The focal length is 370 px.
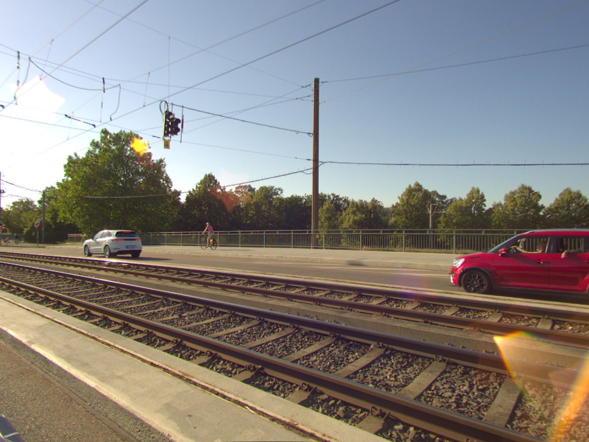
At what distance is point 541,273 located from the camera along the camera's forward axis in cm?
815

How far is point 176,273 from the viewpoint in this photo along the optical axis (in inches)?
470

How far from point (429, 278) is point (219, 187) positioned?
2183 inches

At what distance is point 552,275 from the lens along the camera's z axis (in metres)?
8.06

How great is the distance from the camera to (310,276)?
40.5 ft

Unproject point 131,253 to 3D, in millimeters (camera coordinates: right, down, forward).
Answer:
(-9175, 1770, 20199)

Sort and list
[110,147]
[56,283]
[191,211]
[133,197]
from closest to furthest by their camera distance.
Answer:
[56,283] → [133,197] → [110,147] → [191,211]

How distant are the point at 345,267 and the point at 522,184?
211ft

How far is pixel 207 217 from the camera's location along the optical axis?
199 ft

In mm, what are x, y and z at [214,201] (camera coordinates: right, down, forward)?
(-13849, -3281, 62688)

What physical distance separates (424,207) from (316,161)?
153ft

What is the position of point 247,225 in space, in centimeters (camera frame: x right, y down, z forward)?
(-805, 70, 6240)

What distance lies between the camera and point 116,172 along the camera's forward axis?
45.0 metres

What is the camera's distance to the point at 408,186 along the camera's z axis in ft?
215

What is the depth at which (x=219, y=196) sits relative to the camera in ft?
214

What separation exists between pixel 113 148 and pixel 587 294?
51.8 metres

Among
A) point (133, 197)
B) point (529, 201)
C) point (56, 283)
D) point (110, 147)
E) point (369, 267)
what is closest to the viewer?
point (56, 283)

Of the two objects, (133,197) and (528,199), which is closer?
(133,197)

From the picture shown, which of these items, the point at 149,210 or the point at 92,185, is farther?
the point at 149,210

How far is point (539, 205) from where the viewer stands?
65.5 metres

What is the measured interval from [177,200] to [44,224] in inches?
912

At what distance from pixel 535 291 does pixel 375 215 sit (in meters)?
55.2

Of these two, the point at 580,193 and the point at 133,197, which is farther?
the point at 580,193
